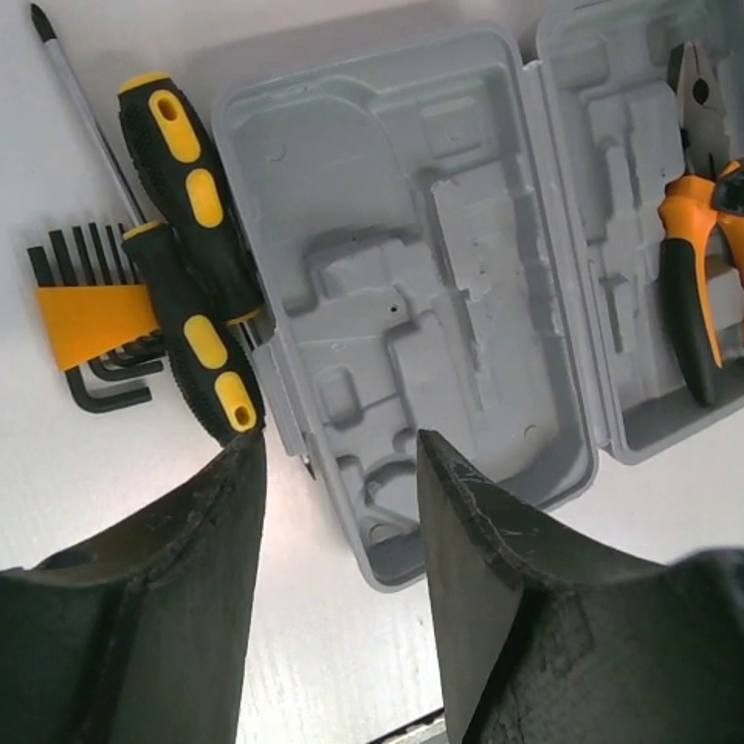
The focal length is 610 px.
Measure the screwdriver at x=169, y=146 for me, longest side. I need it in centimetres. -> 8.8 cm
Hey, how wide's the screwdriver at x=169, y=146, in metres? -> 0.023 m
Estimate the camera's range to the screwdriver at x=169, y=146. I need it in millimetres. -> 188 mm
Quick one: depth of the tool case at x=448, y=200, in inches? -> 9.5 in
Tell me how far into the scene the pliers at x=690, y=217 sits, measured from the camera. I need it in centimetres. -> 26.8 cm
